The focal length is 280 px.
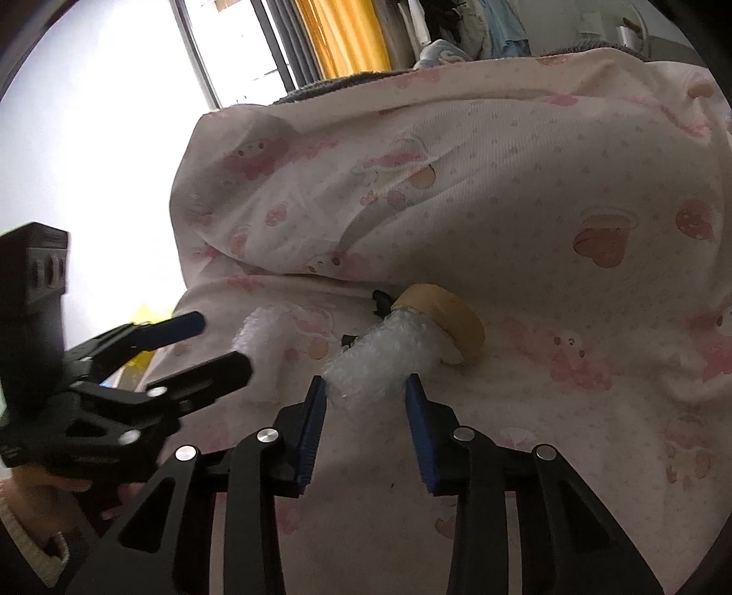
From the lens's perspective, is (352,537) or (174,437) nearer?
(352,537)

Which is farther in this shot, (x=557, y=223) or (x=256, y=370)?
(x=256, y=370)

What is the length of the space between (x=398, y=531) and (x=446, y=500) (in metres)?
0.025

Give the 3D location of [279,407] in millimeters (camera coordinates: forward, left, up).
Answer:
(153, 51, -58)

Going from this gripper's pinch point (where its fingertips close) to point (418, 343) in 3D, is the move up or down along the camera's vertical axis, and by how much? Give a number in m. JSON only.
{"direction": "up", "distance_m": 0.020}

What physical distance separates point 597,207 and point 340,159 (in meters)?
0.162

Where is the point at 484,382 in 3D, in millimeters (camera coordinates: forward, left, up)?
(136, -63, -39)

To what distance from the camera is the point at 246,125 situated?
234 mm

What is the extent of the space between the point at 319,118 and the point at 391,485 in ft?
0.843

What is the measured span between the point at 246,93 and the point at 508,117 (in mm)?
2855

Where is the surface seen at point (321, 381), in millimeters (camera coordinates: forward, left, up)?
(114, 19, -30)

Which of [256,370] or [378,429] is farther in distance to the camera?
[256,370]

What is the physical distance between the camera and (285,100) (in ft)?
0.816

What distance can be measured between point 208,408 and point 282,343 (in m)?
0.070

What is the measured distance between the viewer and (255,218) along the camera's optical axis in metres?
0.230

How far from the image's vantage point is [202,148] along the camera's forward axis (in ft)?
0.836

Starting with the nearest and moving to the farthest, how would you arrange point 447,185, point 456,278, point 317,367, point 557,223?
point 557,223
point 447,185
point 456,278
point 317,367

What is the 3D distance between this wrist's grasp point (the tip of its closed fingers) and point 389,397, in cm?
1.5

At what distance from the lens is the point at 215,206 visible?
28.6cm

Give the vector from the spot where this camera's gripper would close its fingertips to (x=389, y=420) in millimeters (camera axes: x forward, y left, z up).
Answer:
(4, -10, -19)

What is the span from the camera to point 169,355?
20.8cm

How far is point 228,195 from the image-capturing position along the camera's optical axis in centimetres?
27.8

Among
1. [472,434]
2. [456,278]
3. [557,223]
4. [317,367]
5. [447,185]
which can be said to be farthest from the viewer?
[317,367]

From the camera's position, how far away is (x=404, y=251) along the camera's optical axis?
0.487ft

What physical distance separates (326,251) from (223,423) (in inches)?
5.09

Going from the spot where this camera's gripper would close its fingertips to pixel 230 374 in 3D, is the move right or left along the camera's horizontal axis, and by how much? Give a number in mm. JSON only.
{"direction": "left", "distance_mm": 63}

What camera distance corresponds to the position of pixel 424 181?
5.21 inches
